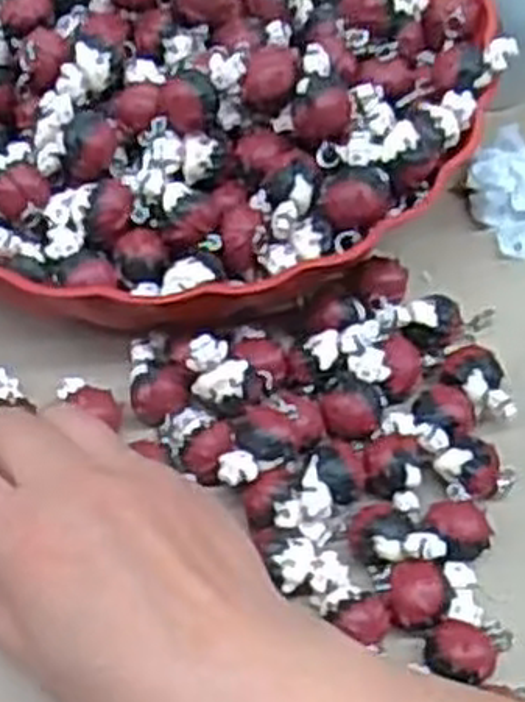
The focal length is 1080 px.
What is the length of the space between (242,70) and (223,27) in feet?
0.126

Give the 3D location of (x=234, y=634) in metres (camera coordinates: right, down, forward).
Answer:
(-0.007, 0.071, 0.267)

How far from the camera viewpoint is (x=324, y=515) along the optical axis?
0.339 m

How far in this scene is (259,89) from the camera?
0.369 metres

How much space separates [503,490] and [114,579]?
14.6 centimetres

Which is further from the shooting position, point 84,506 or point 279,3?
point 279,3

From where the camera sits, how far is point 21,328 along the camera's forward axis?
1.301 ft

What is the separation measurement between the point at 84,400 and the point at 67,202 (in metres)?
0.068

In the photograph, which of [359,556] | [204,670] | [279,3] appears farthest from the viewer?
[279,3]

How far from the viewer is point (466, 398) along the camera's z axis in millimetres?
362

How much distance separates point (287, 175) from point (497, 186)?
0.094 metres

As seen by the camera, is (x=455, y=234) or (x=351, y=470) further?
(x=455, y=234)

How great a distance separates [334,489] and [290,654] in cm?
7.7

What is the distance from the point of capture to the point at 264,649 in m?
0.267

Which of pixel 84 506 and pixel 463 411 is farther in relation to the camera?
pixel 463 411

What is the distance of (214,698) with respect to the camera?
255mm

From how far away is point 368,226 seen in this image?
0.361m

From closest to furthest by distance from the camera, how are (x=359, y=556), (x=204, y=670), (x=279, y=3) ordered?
(x=204, y=670), (x=359, y=556), (x=279, y=3)

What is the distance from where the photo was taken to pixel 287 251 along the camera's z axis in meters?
0.369

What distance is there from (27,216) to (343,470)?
5.28 inches

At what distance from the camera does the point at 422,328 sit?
1.237ft

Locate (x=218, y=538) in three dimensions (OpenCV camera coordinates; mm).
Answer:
(-12, 51, 294)

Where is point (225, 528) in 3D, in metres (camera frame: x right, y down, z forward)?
(-0.010, 0.049, 0.300)
